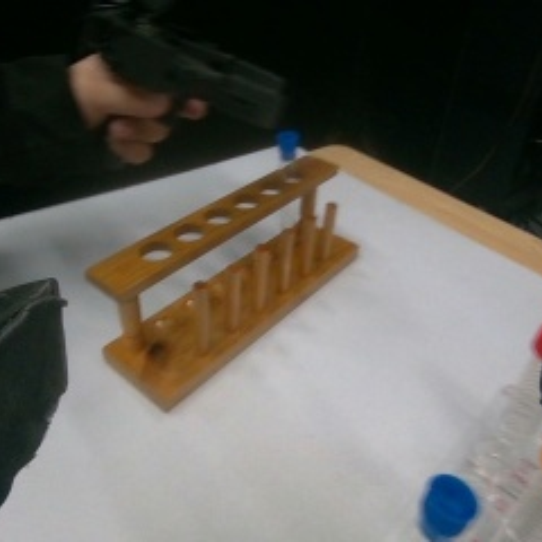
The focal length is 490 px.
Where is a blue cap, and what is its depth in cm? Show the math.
Location: (450, 502)
Endpoints: (423, 506), (477, 506)
Apparent span = 477 − 423 = 54 px
Physical span ≈ 1.7 cm
Distance = focal length × physical span / apparent span = 490 × 1.7 / 54 = 15.4 cm
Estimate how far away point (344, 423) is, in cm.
31.6
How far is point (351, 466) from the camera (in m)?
0.29
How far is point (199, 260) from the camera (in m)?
0.45
